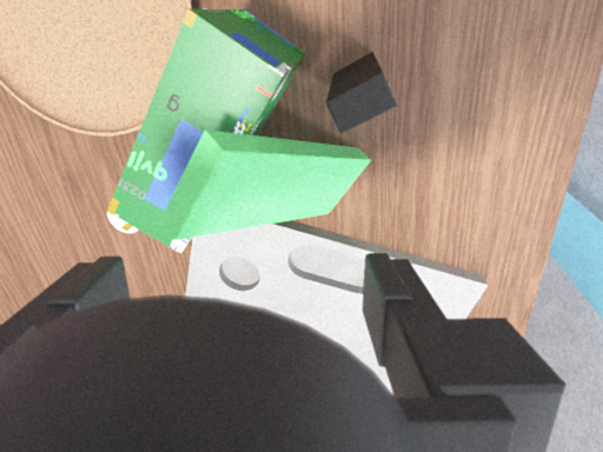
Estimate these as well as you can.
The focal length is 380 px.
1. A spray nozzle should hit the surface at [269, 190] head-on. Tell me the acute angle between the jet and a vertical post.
55 degrees.
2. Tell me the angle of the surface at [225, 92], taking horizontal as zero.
0 degrees.
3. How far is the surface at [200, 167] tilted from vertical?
55 degrees.
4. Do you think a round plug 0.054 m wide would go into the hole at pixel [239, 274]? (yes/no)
No.
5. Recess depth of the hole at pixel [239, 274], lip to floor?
0.008 m.
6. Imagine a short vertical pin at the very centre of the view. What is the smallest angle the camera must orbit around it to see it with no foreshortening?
59 degrees.
